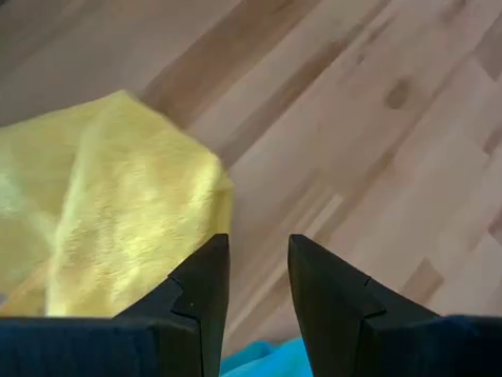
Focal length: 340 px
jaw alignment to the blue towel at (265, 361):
right: 14 millimetres, down: 141 millimetres
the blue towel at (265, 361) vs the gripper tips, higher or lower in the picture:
lower
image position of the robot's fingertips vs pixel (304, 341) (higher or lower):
higher
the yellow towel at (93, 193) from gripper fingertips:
140 millimetres
